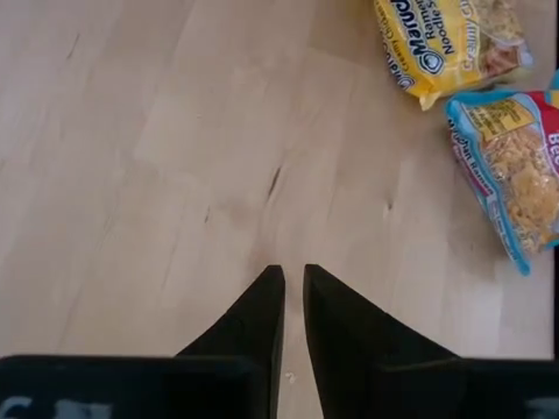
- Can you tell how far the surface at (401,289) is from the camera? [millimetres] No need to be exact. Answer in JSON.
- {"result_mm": 271}
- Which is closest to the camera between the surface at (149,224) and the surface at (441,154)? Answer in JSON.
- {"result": "surface at (149,224)"}
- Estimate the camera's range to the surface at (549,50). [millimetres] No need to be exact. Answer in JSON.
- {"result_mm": 375}
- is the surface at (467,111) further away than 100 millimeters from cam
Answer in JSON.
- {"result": true}
